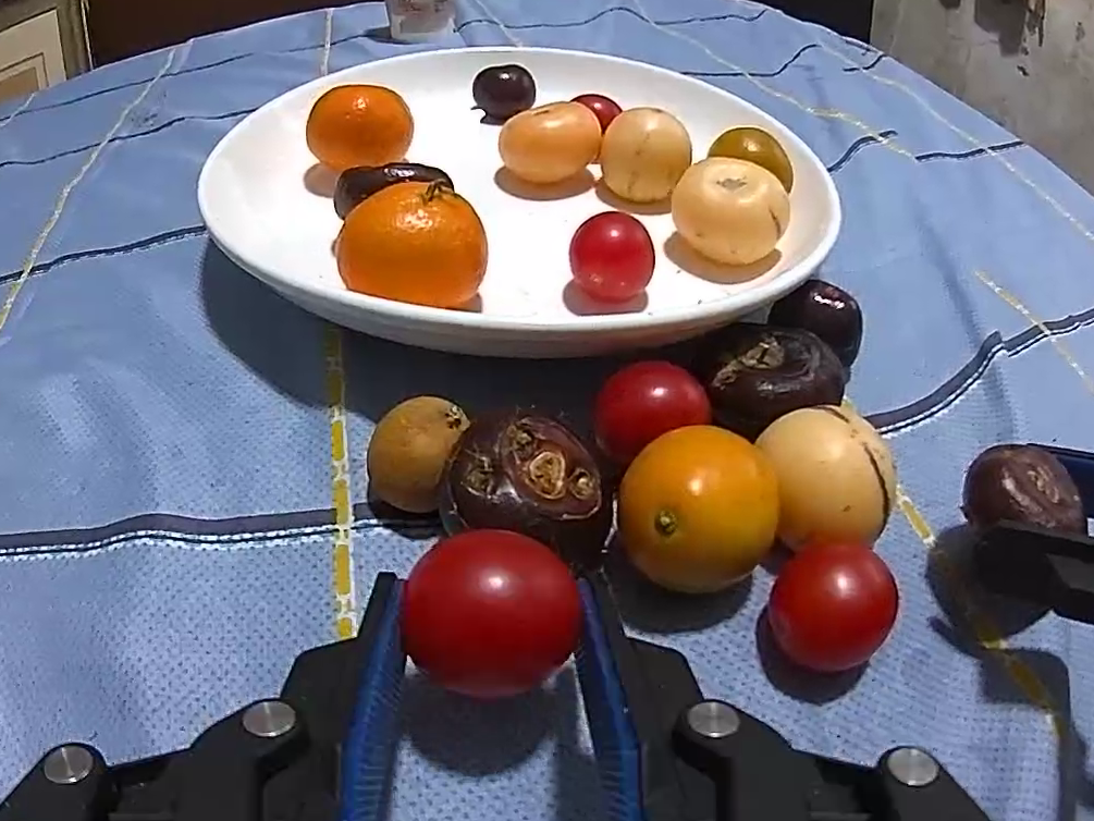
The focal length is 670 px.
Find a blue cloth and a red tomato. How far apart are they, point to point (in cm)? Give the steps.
Blue cloth: pixel (61, 474), depth ≈ 17.8 cm
Red tomato: pixel (491, 612), depth ≈ 10.4 cm
Difference across the image ≈ 13.4 cm
Depth difference = 17.8 - 10.4 = 7.4 cm
Total distance = √(difference across the image² + depth difference²) = √(13.4² + 7.4²) = 15.3 cm
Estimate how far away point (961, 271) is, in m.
0.254
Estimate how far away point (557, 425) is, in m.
0.148
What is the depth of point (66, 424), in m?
0.192
